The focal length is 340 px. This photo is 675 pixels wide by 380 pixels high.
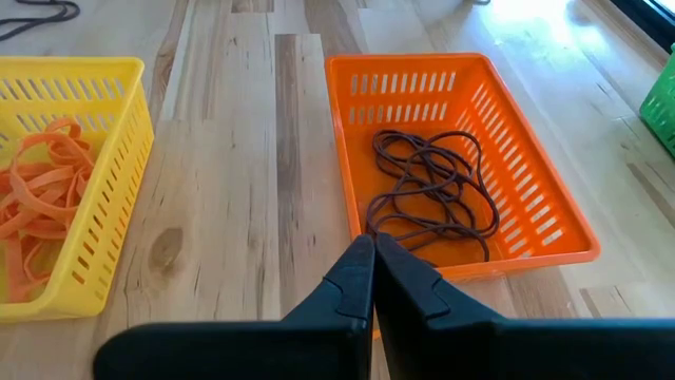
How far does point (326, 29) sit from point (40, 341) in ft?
1.05

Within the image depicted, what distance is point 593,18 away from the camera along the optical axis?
1.279ft

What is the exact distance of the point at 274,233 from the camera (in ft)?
0.69

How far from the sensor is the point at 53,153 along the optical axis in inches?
8.05

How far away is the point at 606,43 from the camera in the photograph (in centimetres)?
36.1

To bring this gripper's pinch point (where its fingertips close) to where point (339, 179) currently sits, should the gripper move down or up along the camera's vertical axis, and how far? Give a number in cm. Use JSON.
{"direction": "up", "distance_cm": 2.6}

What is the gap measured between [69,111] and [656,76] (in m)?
0.50

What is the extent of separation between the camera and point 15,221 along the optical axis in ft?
0.58

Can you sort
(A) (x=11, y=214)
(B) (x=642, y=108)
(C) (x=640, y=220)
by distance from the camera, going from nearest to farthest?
1. (A) (x=11, y=214)
2. (C) (x=640, y=220)
3. (B) (x=642, y=108)

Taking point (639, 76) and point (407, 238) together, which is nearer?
point (407, 238)

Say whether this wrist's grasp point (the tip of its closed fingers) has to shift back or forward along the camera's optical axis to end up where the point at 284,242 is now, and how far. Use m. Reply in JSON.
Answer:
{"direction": "forward", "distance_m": 0.098}

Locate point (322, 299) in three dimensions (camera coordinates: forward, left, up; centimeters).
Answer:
(6.4, 0.4, -2.0)

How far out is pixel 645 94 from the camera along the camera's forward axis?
0.32 m

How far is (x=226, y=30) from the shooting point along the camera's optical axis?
329 millimetres

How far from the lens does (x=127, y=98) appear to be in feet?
0.62

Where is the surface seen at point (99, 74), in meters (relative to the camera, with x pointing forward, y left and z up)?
(0.208, 0.150, 0.071)

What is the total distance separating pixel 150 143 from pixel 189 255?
9.1cm

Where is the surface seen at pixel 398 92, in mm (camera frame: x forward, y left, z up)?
(243, -38, 70)

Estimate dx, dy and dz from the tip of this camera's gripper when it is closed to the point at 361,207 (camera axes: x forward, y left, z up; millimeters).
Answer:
(114, -1, 8)

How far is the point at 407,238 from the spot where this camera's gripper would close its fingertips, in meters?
0.11

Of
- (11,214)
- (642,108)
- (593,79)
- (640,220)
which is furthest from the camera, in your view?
(593,79)

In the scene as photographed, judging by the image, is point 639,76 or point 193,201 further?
point 639,76

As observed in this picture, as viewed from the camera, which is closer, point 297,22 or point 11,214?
point 11,214

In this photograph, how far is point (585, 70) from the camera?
1.085 feet

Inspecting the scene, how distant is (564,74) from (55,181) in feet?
1.34

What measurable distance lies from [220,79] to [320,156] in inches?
4.64

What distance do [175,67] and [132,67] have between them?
0.10 metres
